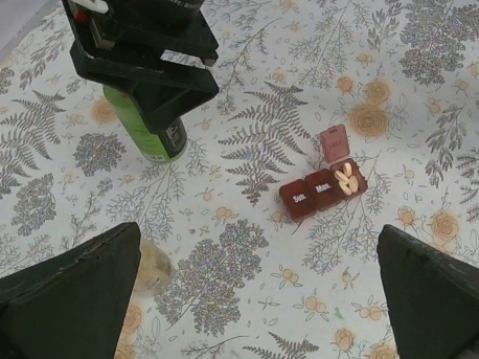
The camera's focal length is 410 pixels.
**Question:** How much do the fingers need to go left or right to get in line with the lid at [335, 143]?
**Answer:** My estimate is 3.0 inches right.

**Question:** How much do the fingers need to go left or right to get in line with the green bottle at [162, 147]?
**Answer:** My estimate is 3.6 inches left.

**Question:** How far forward along the approach axis does the lid at [335, 143] sit relative to the gripper's fingertips?
**Answer:** 8.6 inches or so.

**Question:** How far away along the pointing direction is the green bottle at [162, 147] from the gripper fingertips?
**Answer:** 7.4 inches more.

